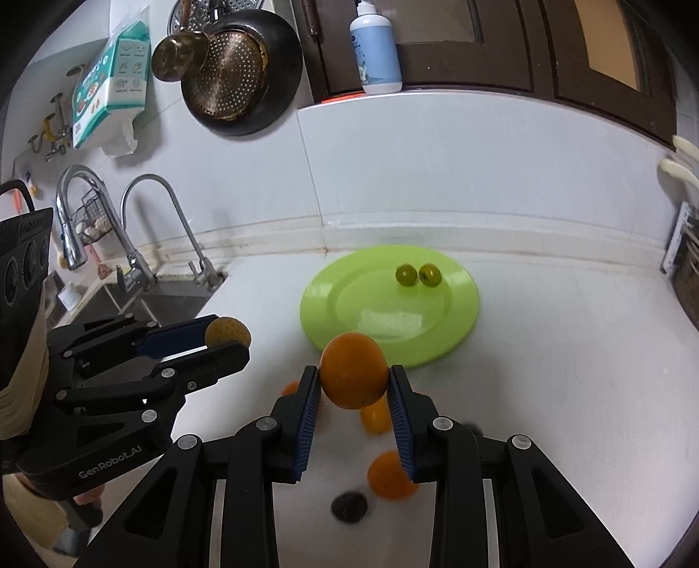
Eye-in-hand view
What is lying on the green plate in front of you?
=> Two small, round, green fruits.
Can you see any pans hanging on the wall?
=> Yes, at the upper left.
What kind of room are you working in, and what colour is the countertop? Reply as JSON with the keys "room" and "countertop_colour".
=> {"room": "kitchen", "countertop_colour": "white"}
For this image, determine the depth of the point at (475, 178). Measure in cm. No need to be exact.
=> approx. 33 cm
Estimate depth: the point at (434, 235). Measure in cm. No need to be exact.
=> approx. 39 cm
